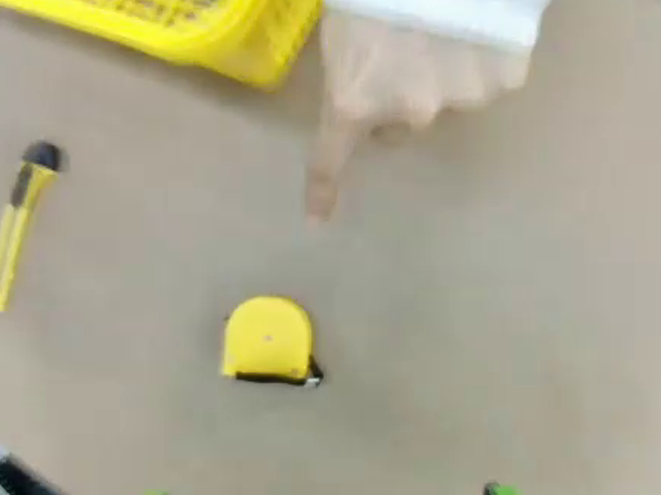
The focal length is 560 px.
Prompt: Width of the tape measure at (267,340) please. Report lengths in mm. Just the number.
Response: 60

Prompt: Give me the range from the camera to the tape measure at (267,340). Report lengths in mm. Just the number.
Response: 369

